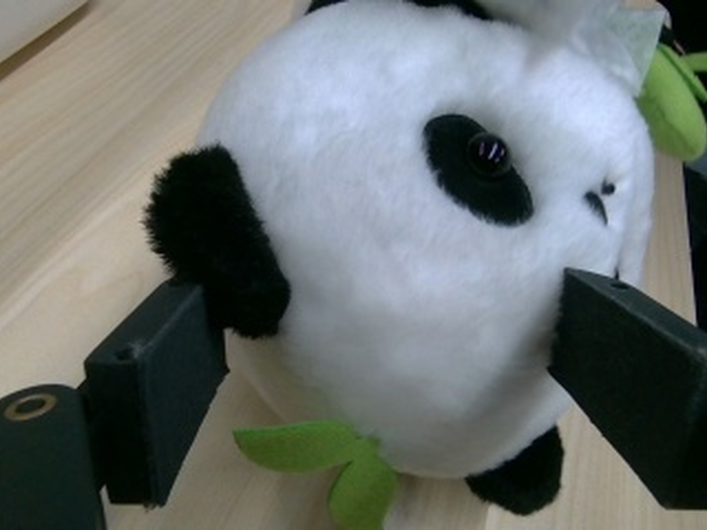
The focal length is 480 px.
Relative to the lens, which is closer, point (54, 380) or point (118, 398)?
point (118, 398)

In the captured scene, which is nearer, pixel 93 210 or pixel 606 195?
pixel 606 195

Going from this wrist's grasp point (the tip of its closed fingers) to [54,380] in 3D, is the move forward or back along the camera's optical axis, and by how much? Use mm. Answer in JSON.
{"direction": "forward", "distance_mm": 45}

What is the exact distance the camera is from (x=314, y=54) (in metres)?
0.092

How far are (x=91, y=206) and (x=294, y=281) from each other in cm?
15.5

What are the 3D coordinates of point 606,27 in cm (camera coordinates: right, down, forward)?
(5.7, -5.4, 10.9)

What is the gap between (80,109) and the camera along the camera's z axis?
0.228 meters

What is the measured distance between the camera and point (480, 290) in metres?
0.081

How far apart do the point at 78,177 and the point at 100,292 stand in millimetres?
60

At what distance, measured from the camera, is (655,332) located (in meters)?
0.067

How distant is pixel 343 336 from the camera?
0.275 ft

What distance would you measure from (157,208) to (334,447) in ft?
0.190

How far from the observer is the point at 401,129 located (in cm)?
10.2

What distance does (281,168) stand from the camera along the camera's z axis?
8.3 centimetres

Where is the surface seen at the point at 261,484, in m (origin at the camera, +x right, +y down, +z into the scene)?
(-0.030, 0.071, 0.154)

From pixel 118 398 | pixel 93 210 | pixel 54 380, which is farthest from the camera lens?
pixel 93 210

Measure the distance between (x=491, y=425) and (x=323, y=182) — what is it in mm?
55

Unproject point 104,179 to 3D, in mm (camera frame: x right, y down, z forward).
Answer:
(-109, -37, 208)

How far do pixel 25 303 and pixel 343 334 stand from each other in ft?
0.481

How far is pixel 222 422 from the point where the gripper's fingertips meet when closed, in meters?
0.085

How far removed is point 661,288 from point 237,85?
0.231 metres

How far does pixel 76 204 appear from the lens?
19.8 centimetres

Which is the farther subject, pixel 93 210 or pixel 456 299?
pixel 93 210

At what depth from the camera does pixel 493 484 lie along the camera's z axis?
122mm

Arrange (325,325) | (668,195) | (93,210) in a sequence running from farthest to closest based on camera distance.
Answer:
(668,195)
(93,210)
(325,325)

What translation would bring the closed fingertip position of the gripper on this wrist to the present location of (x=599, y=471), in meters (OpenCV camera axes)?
(0.084, 0.069, 0.065)

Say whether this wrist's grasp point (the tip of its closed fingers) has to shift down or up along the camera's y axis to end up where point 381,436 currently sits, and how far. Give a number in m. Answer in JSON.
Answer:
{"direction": "down", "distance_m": 0.027}
